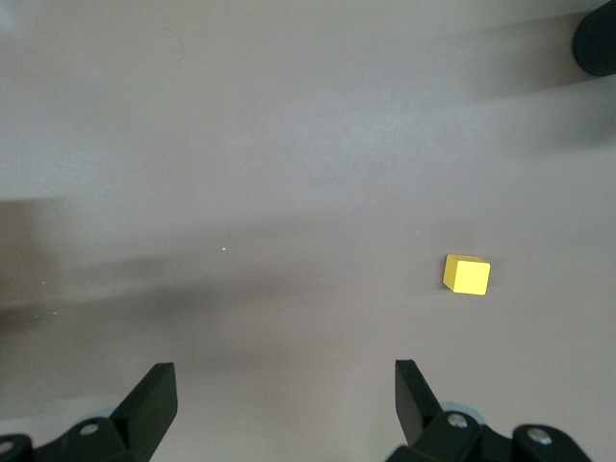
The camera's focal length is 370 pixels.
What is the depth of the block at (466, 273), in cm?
58.0
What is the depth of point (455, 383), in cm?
63.3
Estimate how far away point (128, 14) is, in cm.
55.1
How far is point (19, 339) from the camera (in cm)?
63.8
